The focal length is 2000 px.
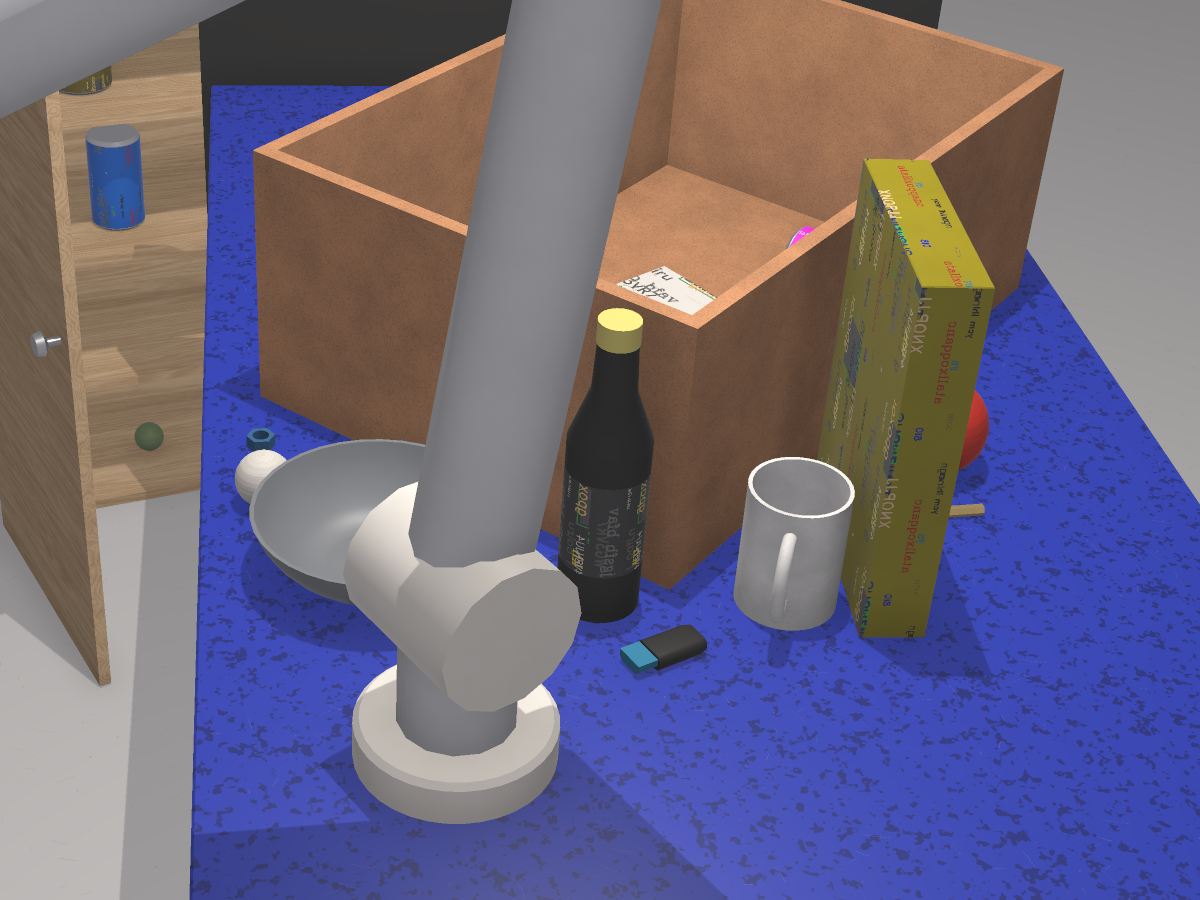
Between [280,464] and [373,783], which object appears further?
[280,464]

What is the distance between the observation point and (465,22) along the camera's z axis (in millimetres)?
2133

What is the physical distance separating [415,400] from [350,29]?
0.730 m

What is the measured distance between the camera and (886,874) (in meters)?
1.231

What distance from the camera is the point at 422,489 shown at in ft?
3.842

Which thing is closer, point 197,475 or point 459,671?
point 459,671

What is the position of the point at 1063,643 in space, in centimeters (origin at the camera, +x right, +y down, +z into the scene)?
(33.2, 13.9, 143.3)

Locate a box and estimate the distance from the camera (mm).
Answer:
(902,388), 1309 mm

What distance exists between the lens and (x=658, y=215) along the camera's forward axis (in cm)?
194.2

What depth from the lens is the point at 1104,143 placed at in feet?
12.729

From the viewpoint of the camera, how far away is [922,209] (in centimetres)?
135.4

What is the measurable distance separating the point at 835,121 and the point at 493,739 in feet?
2.845

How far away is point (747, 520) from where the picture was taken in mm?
1404

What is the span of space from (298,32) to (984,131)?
80.7 centimetres

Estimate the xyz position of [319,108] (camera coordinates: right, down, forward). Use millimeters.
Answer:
(-295, -359, 2100)

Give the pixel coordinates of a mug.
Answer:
(793, 546)

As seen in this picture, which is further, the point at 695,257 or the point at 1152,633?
the point at 695,257

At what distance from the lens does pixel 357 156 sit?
1599 mm

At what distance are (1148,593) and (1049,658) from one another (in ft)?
0.402
